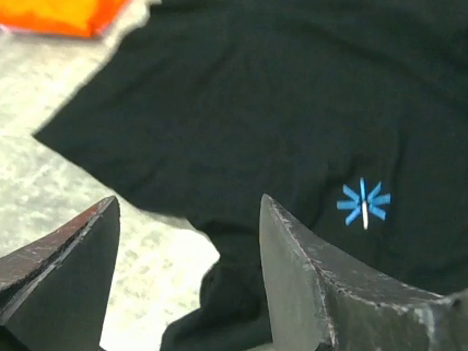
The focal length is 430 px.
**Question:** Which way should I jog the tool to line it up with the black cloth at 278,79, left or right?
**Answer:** right

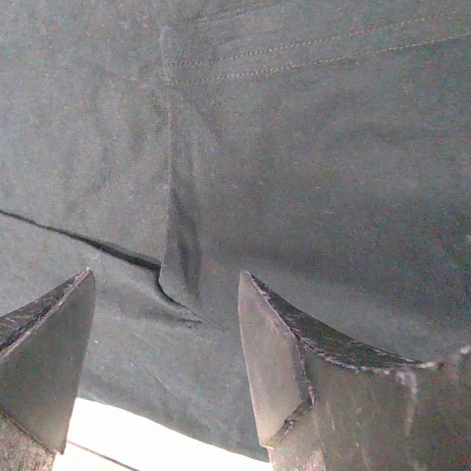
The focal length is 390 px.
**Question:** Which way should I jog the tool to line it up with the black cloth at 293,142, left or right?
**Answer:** right

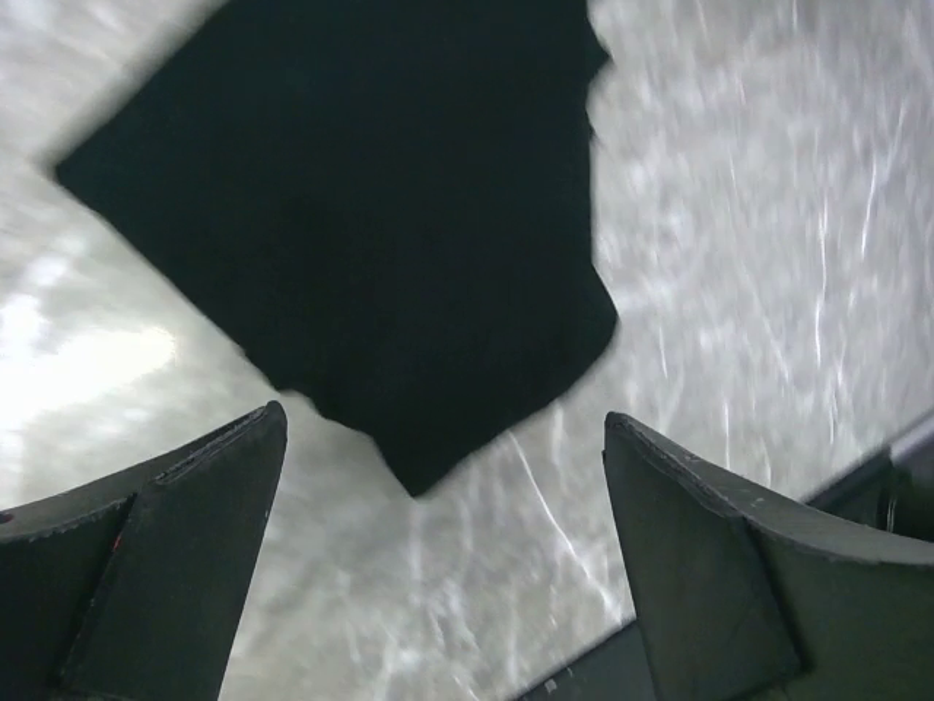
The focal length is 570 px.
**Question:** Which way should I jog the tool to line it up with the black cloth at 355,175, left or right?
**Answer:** left

